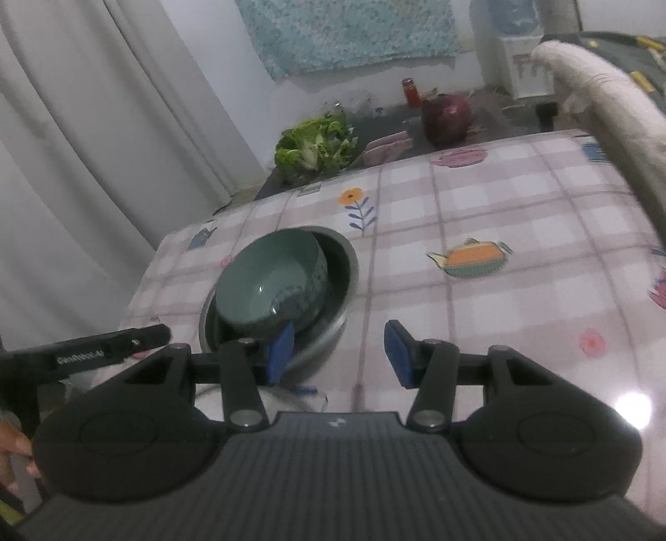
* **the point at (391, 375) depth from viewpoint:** 22.5 centimetres
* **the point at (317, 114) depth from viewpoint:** 189.0 centimetres
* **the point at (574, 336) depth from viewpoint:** 17.6 centimetres
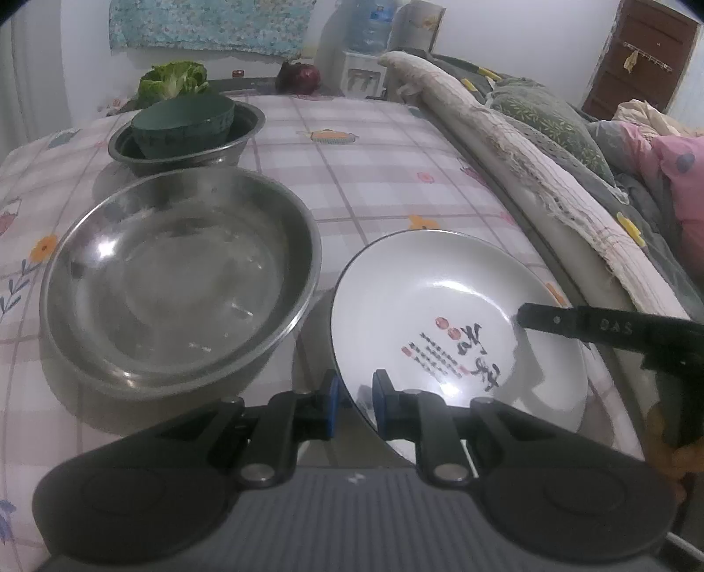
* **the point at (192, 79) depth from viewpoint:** 49.3 centimetres
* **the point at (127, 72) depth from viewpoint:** 127.1 centimetres
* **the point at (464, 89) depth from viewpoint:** 53.5 centimetres
